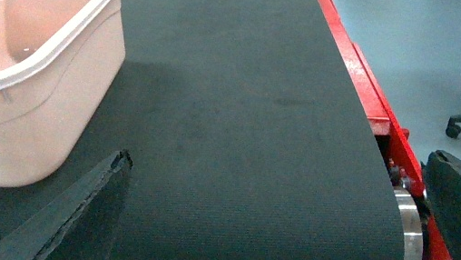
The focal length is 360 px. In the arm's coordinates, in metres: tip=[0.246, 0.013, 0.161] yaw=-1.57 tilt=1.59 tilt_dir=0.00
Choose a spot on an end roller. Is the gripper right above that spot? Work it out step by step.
End roller: at (408, 217)
Where the gripper would land: below the picture
Offset right in the picture ~ 0.152 m
Offset up in the picture ~ 0.167 m
Picture right, in the arm's axes = (cos(yaw), sin(yaw)) = (cos(-1.57), sin(-1.57)) = (0.001, -1.000)
Picture up, in the arm's axes = (-sin(yaw), cos(yaw)) = (1.000, 0.001)
Move = offset right * picture right + offset up * picture up = 0.152 * (0.001, -1.000) + 0.167 * (1.000, 0.001) = (0.167, -0.152) m
Target = tip + move = (0.246, 0.013) + (0.167, -0.152) = (0.413, -0.139) m
Length of the move = sqrt(0.167**2 + (-0.152)**2) = 0.226 m
Lined up (within 0.02 m)? 0.226 >= 0.02, so no
